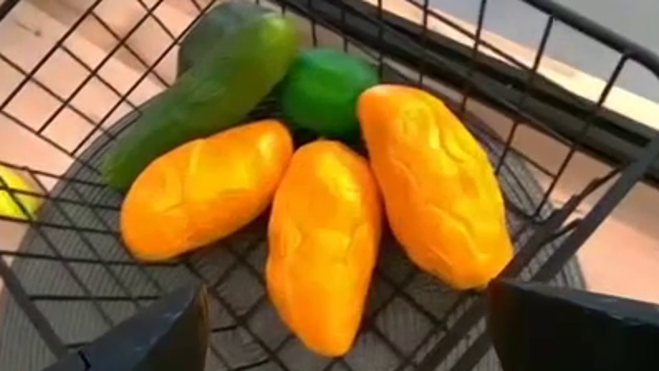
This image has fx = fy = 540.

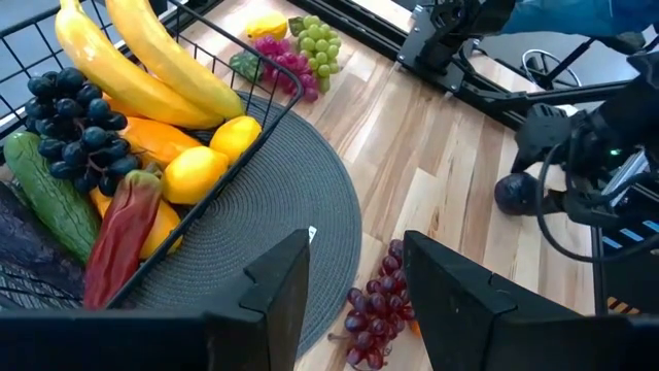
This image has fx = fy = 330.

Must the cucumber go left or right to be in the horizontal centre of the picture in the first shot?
right

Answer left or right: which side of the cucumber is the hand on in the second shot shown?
right

